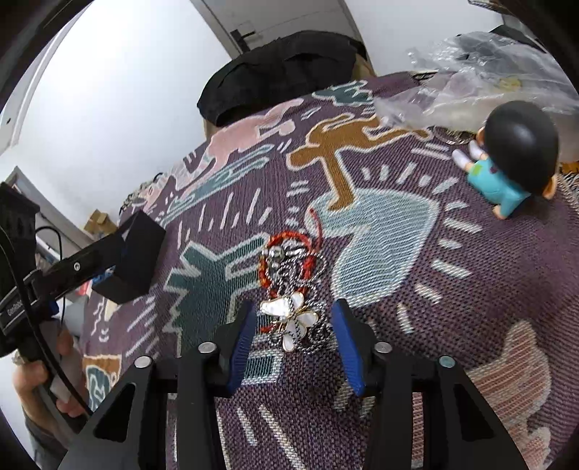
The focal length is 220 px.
Say the depth of the spot at (223, 231). Answer in inches. Leave out the unit.

9.5

Say the depth of the spot at (253, 357). Answer in inches. Leave out the unit.

5.7

Say the depth of the spot at (314, 348). Answer in inches. Leave out the unit.

5.1

Say the depth of the spot at (143, 312). Answer in inches. Leave out the unit.

9.2

Say the depth of the spot at (384, 124). Answer in inches. Leave out the unit.

9.0

Say the depth of the spot at (460, 287). Answer in inches. Leave out the unit.

4.2

